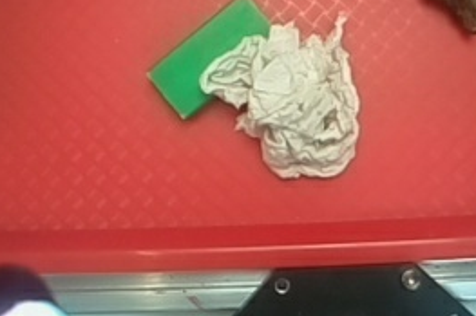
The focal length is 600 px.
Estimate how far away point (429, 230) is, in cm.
28.4
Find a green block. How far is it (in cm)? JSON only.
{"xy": [205, 56], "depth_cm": 27.8}
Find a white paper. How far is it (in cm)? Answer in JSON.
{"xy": [288, 100], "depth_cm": 26.4}
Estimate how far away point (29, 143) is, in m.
0.290
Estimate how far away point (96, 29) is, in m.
0.294
